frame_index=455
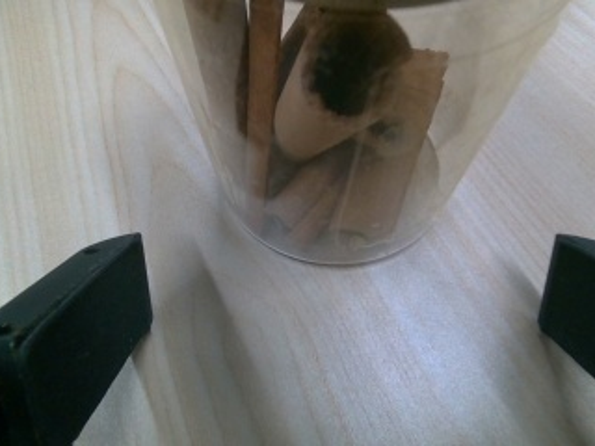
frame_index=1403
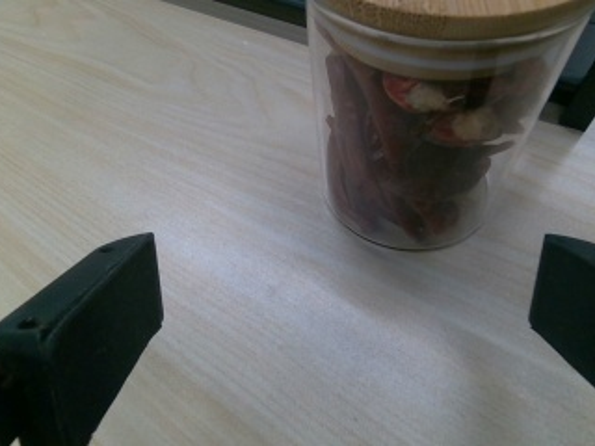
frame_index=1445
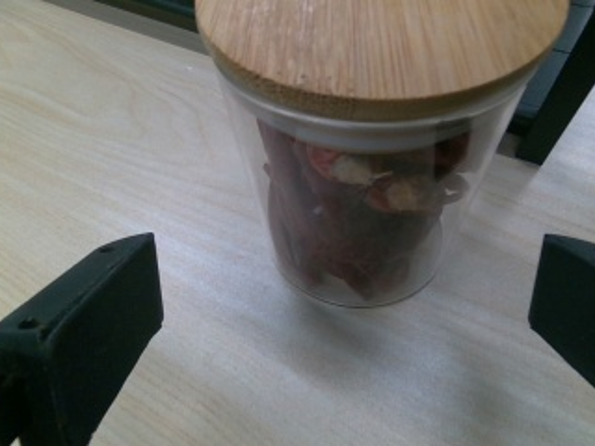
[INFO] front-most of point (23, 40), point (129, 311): Point (129, 311).
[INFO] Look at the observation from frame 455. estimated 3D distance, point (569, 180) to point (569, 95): 34 mm.
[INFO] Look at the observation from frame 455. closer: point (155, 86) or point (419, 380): Point (419, 380).
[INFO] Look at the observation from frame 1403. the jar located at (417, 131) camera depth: 96 mm.
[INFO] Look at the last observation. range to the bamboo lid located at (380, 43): 63 mm.
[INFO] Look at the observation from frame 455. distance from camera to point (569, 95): 126 mm.
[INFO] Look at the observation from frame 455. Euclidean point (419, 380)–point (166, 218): 74 mm.
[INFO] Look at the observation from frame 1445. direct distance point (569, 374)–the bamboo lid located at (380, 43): 108 mm.
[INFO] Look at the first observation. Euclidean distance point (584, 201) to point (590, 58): 60 mm.
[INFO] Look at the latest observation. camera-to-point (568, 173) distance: 150 mm.
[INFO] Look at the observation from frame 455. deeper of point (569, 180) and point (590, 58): Point (590, 58).
